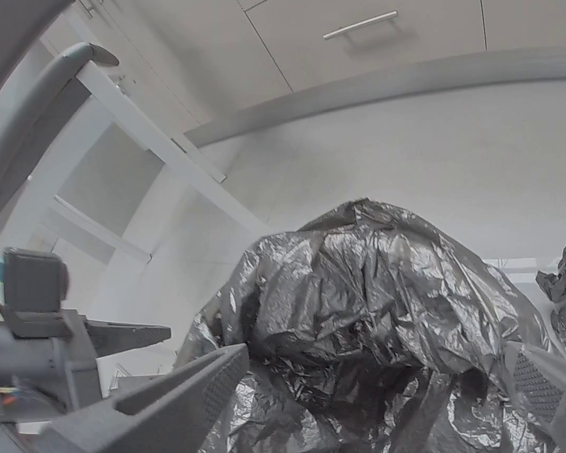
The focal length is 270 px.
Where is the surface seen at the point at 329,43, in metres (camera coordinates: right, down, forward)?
(0.077, -0.381, 0.496)

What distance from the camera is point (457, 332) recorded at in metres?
0.093

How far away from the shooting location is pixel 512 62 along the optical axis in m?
0.373

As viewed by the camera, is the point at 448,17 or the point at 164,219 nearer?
the point at 448,17

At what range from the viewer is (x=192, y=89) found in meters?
0.755

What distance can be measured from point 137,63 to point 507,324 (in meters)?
0.986

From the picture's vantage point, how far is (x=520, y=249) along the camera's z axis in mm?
275

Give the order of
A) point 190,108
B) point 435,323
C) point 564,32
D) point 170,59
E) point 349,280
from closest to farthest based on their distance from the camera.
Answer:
point 435,323, point 349,280, point 564,32, point 170,59, point 190,108

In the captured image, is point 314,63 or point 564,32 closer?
point 564,32

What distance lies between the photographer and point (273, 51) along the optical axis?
1.846 feet

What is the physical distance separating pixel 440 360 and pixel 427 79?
2.074ft

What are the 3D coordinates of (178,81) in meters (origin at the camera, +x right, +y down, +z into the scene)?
(-0.326, -0.406, 0.747)

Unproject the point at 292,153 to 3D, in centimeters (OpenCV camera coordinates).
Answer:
(1.9, -18.9, 70.3)

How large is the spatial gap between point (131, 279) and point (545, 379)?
98.7 centimetres

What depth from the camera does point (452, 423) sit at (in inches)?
4.09

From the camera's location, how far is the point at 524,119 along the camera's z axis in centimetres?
35.8

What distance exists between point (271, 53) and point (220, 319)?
1.962 feet

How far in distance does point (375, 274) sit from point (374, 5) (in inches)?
20.15

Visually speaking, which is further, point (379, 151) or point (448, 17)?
point (379, 151)

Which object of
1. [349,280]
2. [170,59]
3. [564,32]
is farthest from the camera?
[170,59]

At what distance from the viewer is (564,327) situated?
181mm

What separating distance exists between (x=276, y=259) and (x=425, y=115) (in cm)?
52.8

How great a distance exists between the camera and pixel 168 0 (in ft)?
1.715
